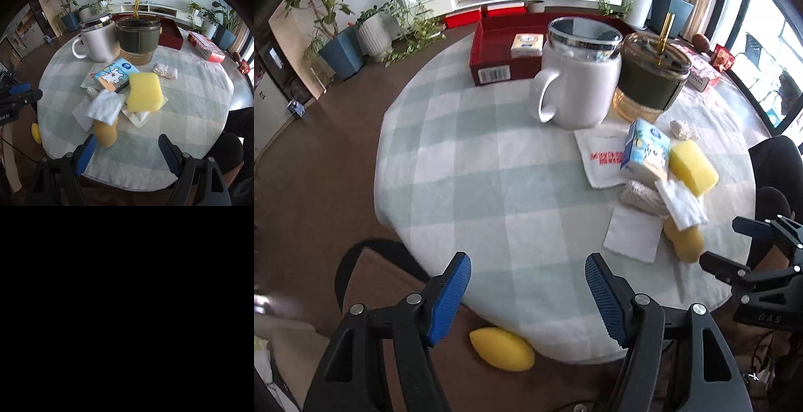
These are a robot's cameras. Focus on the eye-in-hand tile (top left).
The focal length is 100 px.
Work out how far the yellow sponge at (x=145, y=92) is from the checked tablecloth at (x=190, y=88). Report lengths in inches. Looks like 4.7 in.
Work out how far the folded white cloth at (x=105, y=108) is from the white mug at (x=100, y=42). Report lengths in inches. Looks like 5.7 in.
Work out how far the tan sponge at (x=106, y=133) is from the blue tissue pack at (x=114, y=74). Report lengths in inches. Looks like 4.1 in.
How far should the jaws open to grab the yellow sponge at (x=145, y=92), in inches? Probably around 2.0 in.
